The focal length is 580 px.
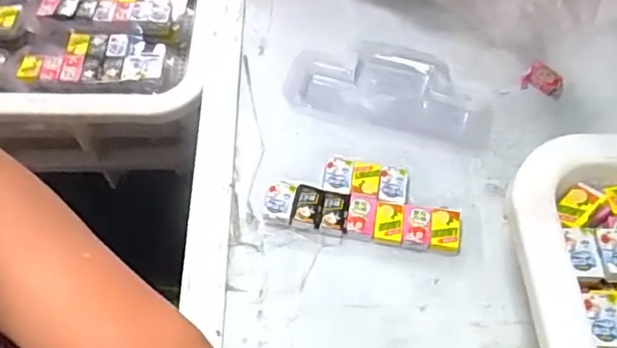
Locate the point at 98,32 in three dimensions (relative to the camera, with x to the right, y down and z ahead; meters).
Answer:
(-0.186, -0.125, 0.515)

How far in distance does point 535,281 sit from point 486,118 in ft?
0.519

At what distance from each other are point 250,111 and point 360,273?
0.452 ft

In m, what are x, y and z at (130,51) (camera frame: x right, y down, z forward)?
(-0.152, -0.105, 0.496)

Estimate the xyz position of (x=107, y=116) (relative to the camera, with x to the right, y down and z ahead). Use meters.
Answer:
(-0.164, -0.047, 0.474)

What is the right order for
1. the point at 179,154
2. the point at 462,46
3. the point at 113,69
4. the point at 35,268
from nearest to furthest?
the point at 35,268
the point at 462,46
the point at 113,69
the point at 179,154

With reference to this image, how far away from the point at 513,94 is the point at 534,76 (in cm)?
2.1

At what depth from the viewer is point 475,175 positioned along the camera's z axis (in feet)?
1.225

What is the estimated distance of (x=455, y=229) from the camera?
34.3cm

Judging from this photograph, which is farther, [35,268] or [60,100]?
[60,100]

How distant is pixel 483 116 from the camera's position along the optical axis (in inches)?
15.73

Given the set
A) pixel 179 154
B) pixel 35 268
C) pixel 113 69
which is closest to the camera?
pixel 35 268

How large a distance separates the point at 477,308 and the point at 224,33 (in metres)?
0.267

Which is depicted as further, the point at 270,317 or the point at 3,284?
the point at 270,317

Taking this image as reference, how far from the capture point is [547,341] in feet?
0.820

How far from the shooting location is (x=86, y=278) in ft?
0.866

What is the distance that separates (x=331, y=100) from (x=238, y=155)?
0.076 m

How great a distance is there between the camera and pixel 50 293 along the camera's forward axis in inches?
10.07

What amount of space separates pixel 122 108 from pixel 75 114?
1.50 inches

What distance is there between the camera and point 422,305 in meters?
0.328

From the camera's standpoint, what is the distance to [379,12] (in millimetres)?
457

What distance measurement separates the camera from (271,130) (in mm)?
389

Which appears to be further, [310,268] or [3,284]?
[310,268]
